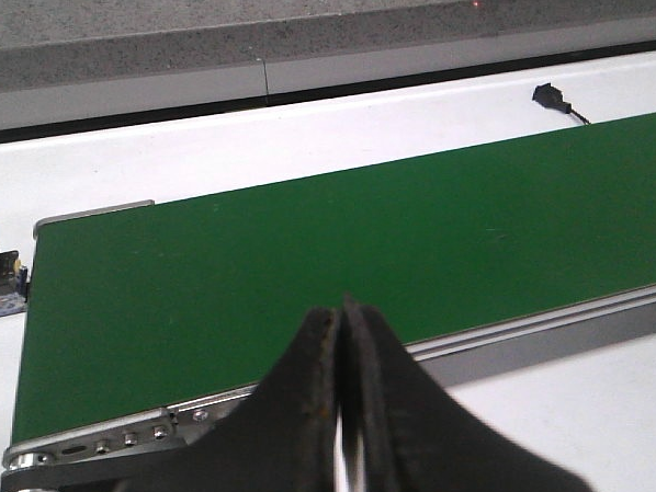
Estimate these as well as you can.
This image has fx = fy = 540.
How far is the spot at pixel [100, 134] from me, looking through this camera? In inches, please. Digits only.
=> 20.9
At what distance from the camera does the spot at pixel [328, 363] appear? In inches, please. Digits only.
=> 3.6
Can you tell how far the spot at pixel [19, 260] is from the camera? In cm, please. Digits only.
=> 39.3
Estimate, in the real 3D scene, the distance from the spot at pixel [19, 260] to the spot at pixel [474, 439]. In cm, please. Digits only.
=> 40.3
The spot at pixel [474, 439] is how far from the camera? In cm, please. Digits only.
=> 6.8
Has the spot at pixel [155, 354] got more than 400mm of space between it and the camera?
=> Nope
